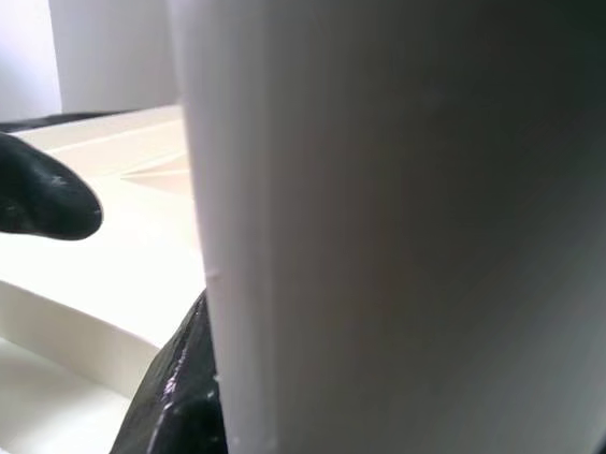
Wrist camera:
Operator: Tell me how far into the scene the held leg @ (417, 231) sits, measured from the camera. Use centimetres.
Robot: 6.4cm
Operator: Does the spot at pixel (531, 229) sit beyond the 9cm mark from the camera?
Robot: No
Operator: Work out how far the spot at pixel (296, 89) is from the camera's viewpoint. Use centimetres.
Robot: 6.1cm
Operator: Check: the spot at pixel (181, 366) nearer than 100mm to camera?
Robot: Yes
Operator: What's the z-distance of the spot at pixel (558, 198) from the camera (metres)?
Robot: 0.062m
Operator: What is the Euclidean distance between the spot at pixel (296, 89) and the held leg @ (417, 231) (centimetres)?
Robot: 2.7cm
